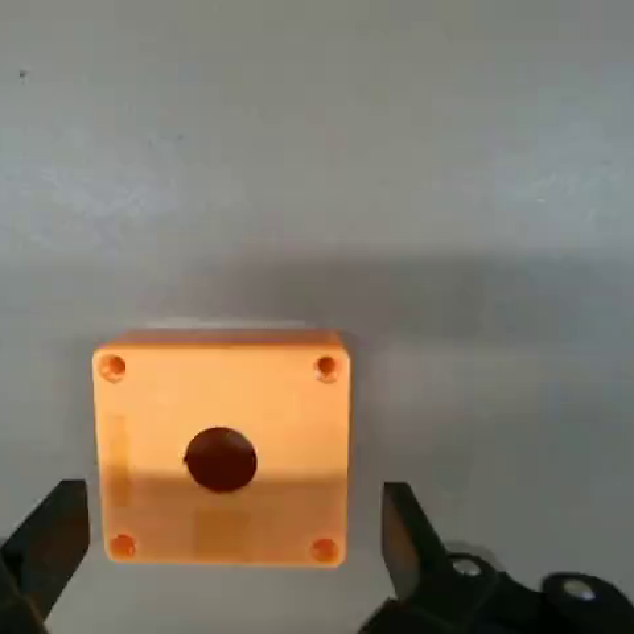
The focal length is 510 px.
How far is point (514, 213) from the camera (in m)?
0.174
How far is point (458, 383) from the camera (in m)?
0.183
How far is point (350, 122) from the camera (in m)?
0.171
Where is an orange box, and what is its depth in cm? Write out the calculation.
Location: (223, 423)
Edge pixels: (98, 448), (348, 448)
Size in the image = 348 - 98 = 250 px
True size ≈ 7.6 cm
Depth = focal length * true size / size in the image = 510 * 7.6 / 250 = 15.5 cm
